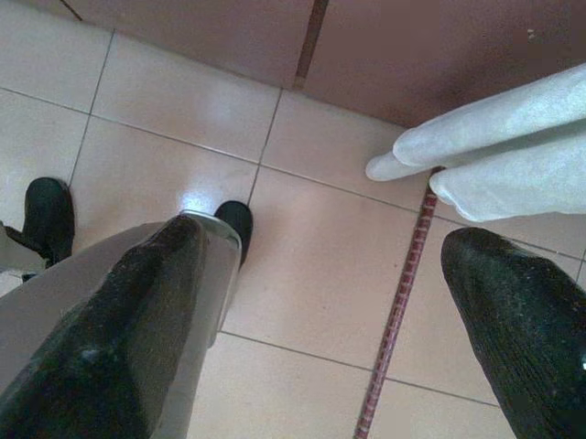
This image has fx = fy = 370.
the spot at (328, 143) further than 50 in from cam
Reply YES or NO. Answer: NO
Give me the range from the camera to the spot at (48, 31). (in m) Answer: Approx. 0.589 m
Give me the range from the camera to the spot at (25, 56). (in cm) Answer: Approx. 59.5 cm
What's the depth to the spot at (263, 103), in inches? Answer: Approx. 24.4 in
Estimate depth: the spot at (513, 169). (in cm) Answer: Approx. 24.7 cm
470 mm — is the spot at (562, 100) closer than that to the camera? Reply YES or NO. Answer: YES
